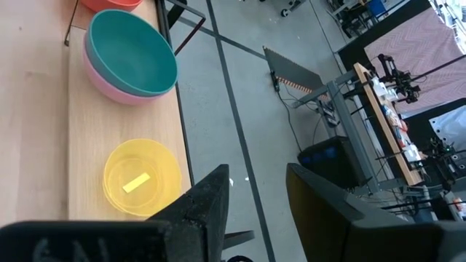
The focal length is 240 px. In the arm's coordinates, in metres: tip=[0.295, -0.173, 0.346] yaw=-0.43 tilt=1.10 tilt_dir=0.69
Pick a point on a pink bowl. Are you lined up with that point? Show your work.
Pink bowl: at (108, 89)
Where the gripper would land, going straight down: (81, 245)
Offset right in the image ≈ -0.050 m, after correcting for the viewing angle (in raw pixels, the point is right of the landing spot)
Offset up in the image ≈ 0.205 m
Image right, in the arm's axes = (cos(yaw), sin(yaw)) = (cos(-0.43), sin(-0.43)) = (0.909, -0.417)
Image up, in the arm's axes = (-sin(yaw), cos(yaw)) = (0.417, 0.909)
Move = offset right · image right + offset up · image up = -0.050 · (0.909, -0.417) + 0.205 · (0.417, 0.909) = (0.040, 0.207) m
Target = tip + move = (0.295, -0.173) + (0.040, 0.207) = (0.335, 0.034) m
Length of the move = √(0.040² + 0.207²) = 0.211 m
Lined up (within 0.02 m)? 0.211 ≥ 0.02, so no
